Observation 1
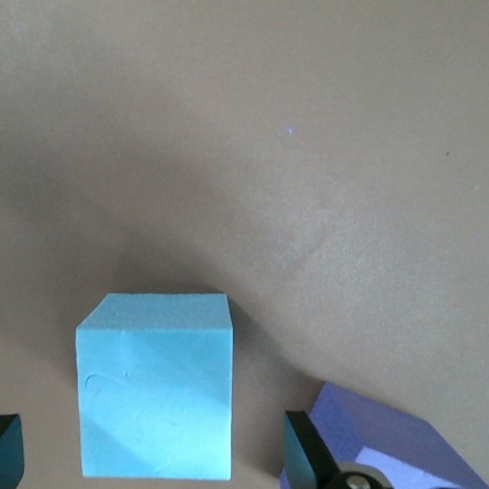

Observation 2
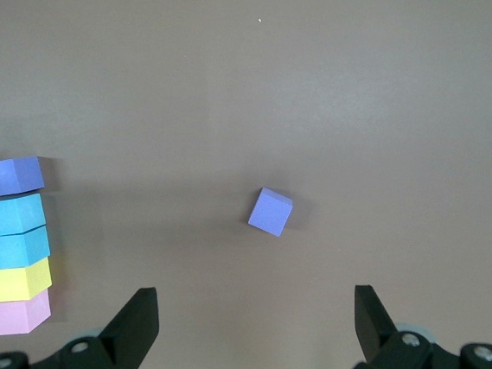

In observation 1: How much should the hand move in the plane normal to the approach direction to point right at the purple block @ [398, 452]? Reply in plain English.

9.8 centimetres to the right and 2.0 centimetres down, then it's aligned.

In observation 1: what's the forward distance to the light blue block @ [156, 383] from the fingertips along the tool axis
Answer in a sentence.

I'd say 0.8 centimetres.

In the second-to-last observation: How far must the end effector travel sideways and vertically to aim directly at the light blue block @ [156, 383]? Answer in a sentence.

Move the gripper 0.1 centimetres to the right and 1.1 centimetres up.

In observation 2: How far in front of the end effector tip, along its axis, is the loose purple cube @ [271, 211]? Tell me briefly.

Estimated 41.3 centimetres.

